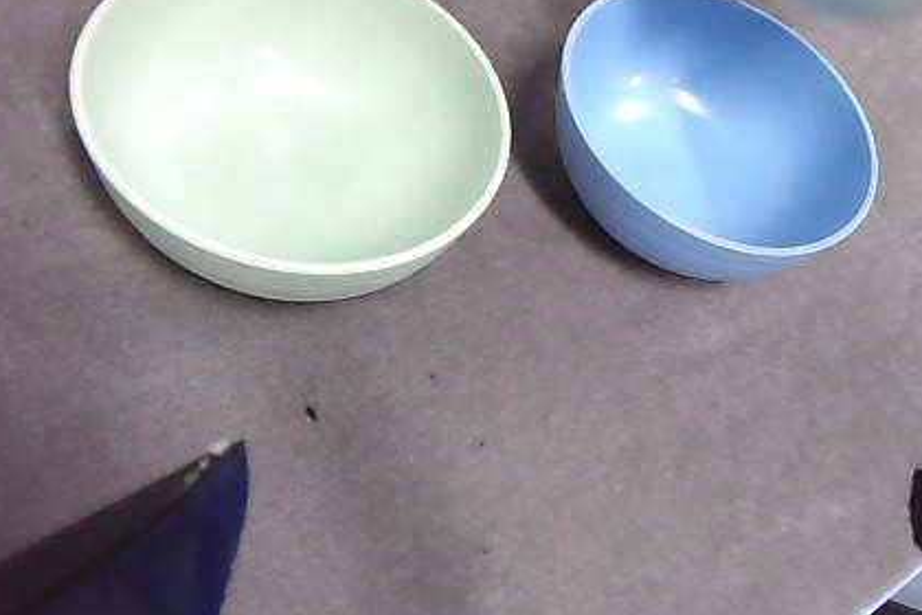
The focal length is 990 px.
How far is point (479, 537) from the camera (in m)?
0.323
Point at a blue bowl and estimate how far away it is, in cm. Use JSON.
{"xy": [718, 130], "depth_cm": 45.2}
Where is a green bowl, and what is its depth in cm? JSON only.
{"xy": [290, 115], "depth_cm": 37.7}
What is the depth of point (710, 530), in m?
0.353
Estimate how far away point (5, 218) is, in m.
0.326
